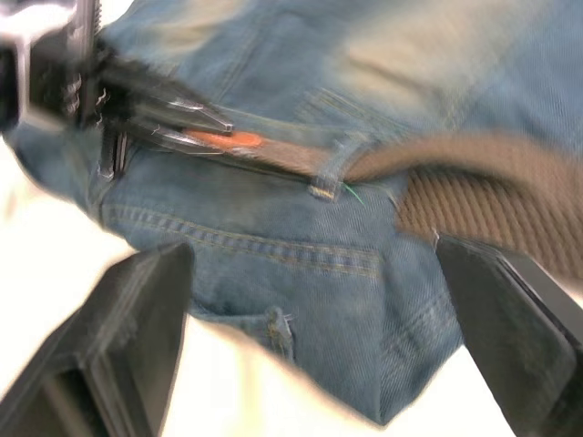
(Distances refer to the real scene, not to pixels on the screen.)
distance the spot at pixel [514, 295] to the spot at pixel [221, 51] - 11.9 in
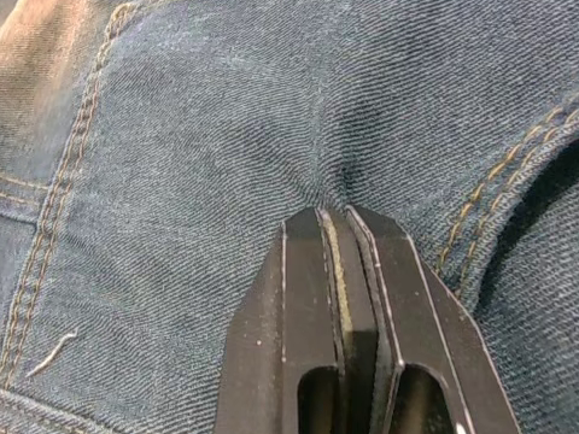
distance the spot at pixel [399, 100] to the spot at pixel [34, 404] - 4.0 in
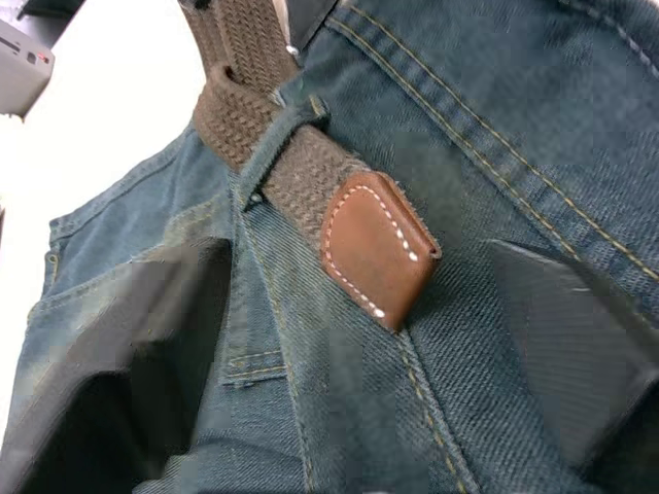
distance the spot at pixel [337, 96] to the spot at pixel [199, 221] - 3.1 in
